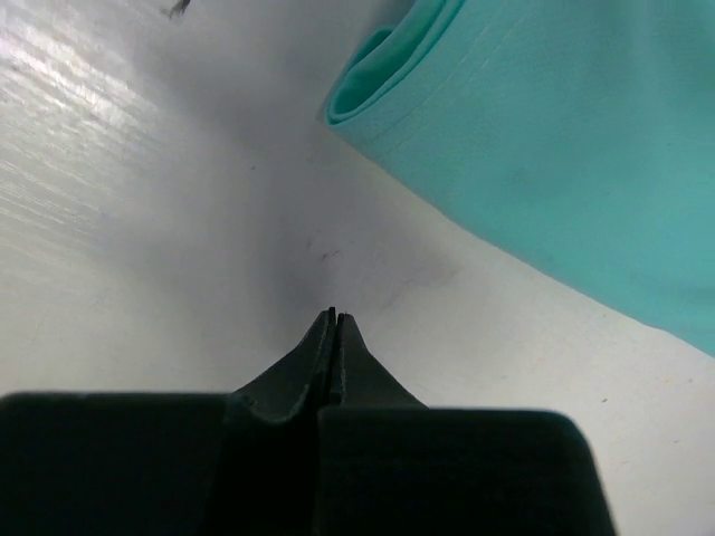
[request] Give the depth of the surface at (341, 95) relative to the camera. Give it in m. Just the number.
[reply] 0.110
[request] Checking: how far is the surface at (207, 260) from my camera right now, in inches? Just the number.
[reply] 5.3
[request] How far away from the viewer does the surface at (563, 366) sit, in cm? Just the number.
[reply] 22.2
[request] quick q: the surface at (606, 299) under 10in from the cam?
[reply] yes
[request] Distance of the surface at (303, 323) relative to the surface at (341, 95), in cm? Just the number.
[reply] 8.1
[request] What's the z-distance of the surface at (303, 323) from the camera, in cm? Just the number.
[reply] 15.9
